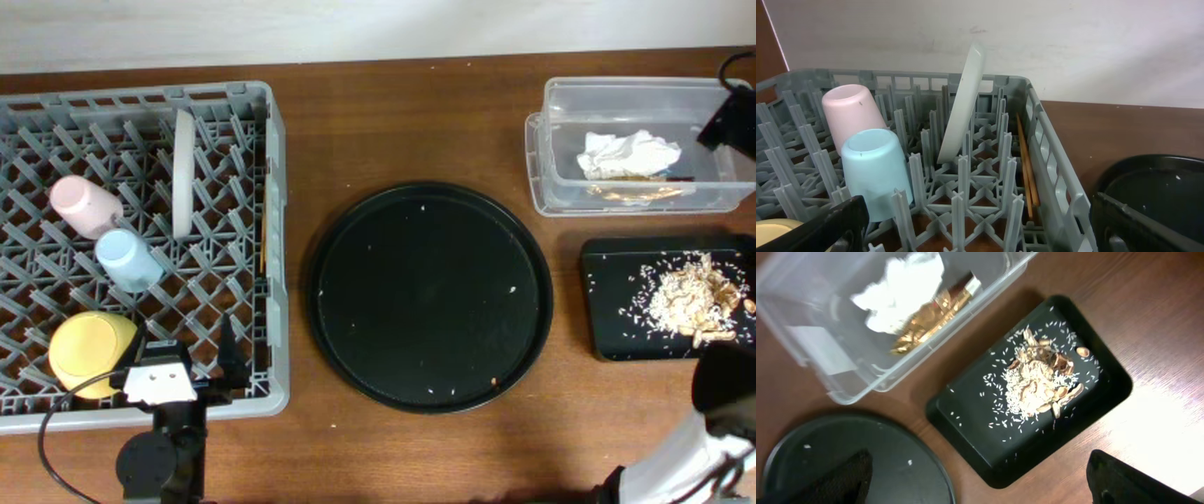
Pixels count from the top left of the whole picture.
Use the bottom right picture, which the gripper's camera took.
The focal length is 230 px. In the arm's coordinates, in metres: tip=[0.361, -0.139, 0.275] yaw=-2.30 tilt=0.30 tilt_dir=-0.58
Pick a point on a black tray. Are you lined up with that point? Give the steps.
Black tray: at (965, 426)
Going straight down, the gripper lands at: (987, 376)
Error right in the picture ≈ -0.037 m
Error up in the picture ≈ -0.088 m
Picture right, in the arm's axes = (cos(yaw), sin(yaw)) = (cos(-2.30), sin(-2.30)) = (-0.666, -0.746)
Picture up, in the arm's axes = (-sin(yaw), cos(yaw)) = (0.746, -0.666)
Move = error right × picture right + error up × picture up = -0.037 × (-0.666, -0.746) + (-0.088) × (0.746, -0.666) = (-0.041, 0.086) m
Target = tip + move = (0.361, -0.139) + (-0.041, 0.086) = (0.320, -0.053) m
Length of the move = √((-0.041)² + 0.086²) = 0.095 m
Lined up (within 0.02 m)? 0.095 ≥ 0.02, so no
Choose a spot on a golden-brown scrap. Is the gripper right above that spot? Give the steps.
Golden-brown scrap: at (920, 325)
Going straight down, the gripper lands at: (987, 376)
Error right in the picture ≈ -0.099 m
Error up in the picture ≈ 0.079 m
Picture right, in the arm's axes = (cos(yaw), sin(yaw)) = (cos(-2.30), sin(-2.30)) = (-0.666, -0.746)
Picture up, in the arm's axes = (-sin(yaw), cos(yaw)) = (0.746, -0.666)
Move = error right × picture right + error up × picture up = -0.099 × (-0.666, -0.746) + 0.079 × (0.746, -0.666) = (0.125, 0.021) m
Target = tip + move = (0.361, -0.139) + (0.125, 0.021) = (0.486, -0.118) m
Length of the move = √(0.125² + 0.021²) = 0.127 m
Lined up (within 0.02 m)? 0.127 ≥ 0.02, so no
